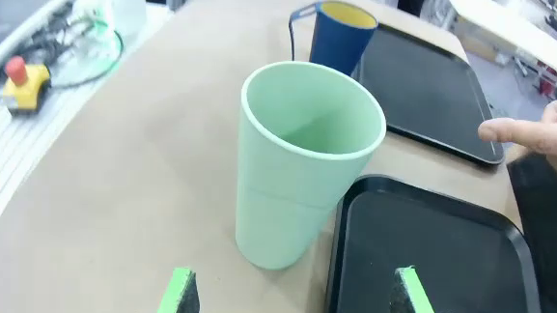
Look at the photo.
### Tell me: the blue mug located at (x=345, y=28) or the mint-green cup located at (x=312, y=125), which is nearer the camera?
Comparing the blue mug located at (x=345, y=28) with the mint-green cup located at (x=312, y=125), the nearer to the camera is the mint-green cup.

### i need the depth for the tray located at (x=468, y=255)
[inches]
Along the camera's viewing axis, the tray located at (x=468, y=255) is 14.2 in out.

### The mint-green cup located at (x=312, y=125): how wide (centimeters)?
Side to side, the width of the mint-green cup located at (x=312, y=125) is about 7.5 cm.

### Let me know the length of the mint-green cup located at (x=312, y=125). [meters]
At full length, the mint-green cup located at (x=312, y=125) measures close to 0.138 m.

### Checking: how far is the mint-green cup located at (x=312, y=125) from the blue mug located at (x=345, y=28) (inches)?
The mint-green cup located at (x=312, y=125) and the blue mug located at (x=345, y=28) are 7.5 in apart.

